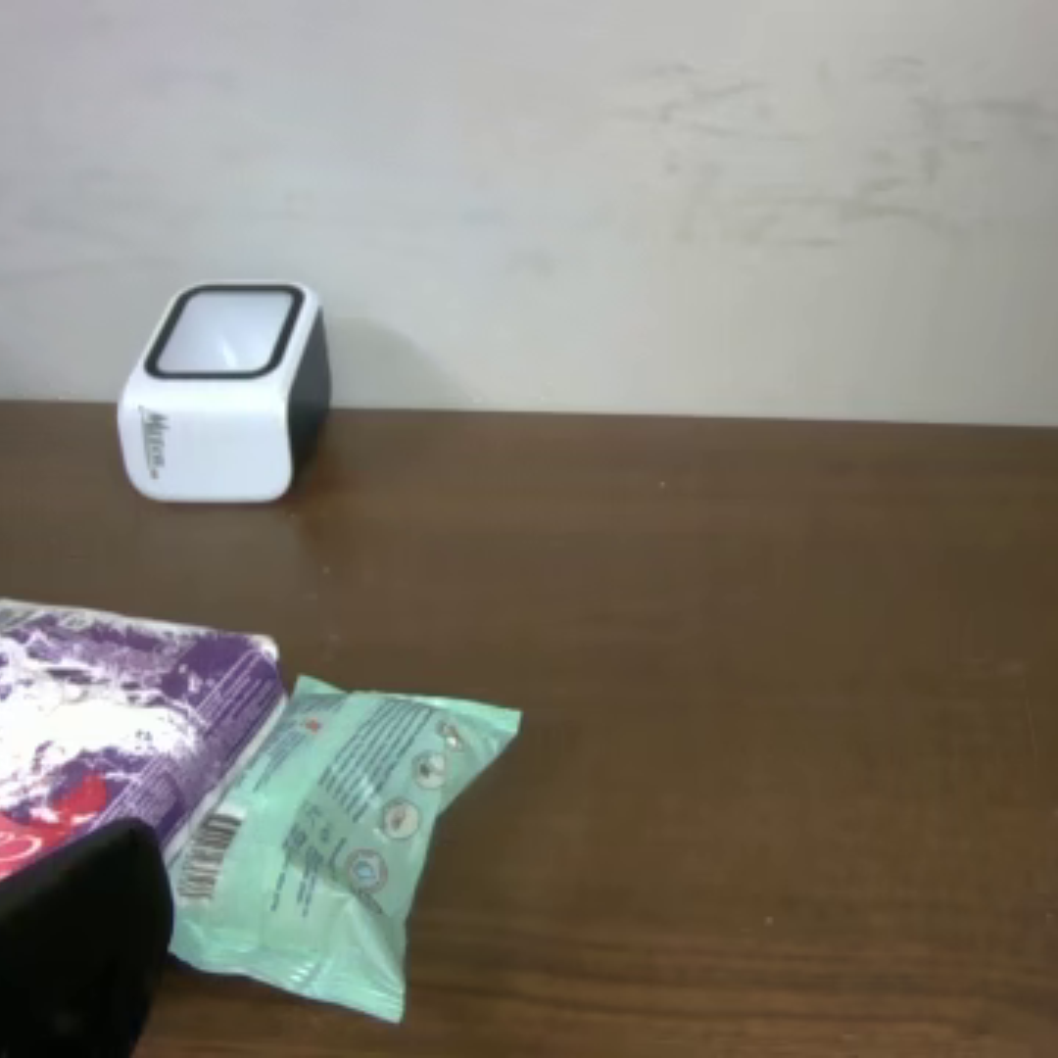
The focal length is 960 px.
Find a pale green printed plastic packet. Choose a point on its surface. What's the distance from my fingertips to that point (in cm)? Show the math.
Where the fingertips would meet: at (636, 875), depth ≈ 9.5 cm
Pale green printed plastic packet: at (304, 856), depth ≈ 25.9 cm
Forward = object depth - fingertip depth = 25.9 - 9.5 = 16.4 cm
Right of the fingertips ≈ -9.1 cm
Down from the fingertips ≈ 5.6 cm
Straight-line distance = √(forward² + right² + down²) = √(16.4² + (-9.1)² + 5.6²) = 19.6 cm
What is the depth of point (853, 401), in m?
0.61
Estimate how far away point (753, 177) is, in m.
0.55
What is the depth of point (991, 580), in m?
0.46
